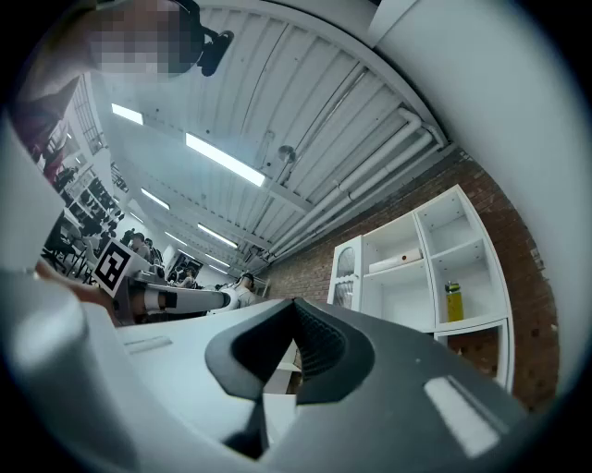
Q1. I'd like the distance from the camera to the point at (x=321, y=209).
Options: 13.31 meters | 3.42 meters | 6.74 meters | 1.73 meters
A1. 1.73 meters

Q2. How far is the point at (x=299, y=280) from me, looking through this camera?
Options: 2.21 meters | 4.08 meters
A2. 2.21 meters

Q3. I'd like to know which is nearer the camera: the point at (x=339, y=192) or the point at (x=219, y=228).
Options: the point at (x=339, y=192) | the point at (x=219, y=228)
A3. the point at (x=339, y=192)

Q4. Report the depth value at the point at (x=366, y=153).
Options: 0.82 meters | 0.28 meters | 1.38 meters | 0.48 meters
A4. 1.38 meters

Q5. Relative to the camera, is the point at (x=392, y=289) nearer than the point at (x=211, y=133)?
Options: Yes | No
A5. Yes

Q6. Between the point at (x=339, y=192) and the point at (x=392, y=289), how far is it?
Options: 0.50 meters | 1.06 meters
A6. 1.06 meters

